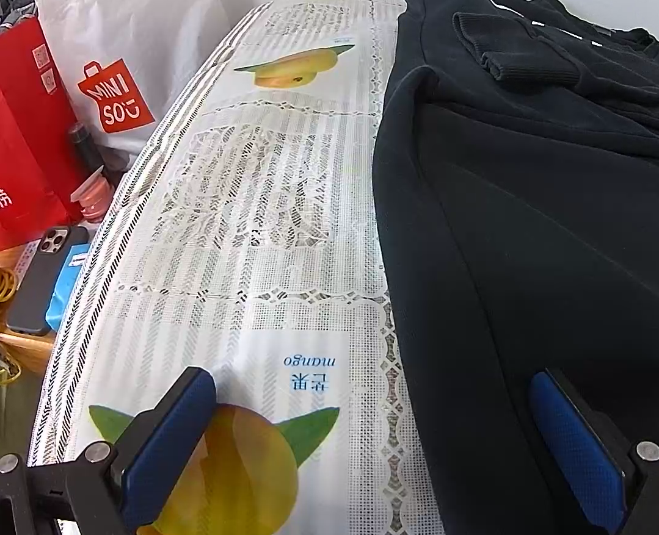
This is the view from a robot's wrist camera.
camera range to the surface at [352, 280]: 14 cm
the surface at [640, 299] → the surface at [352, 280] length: 11 cm
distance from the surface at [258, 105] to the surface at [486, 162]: 14 cm
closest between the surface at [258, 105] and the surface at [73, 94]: The surface at [258, 105]
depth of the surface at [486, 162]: 15 cm
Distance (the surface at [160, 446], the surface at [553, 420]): 10 cm
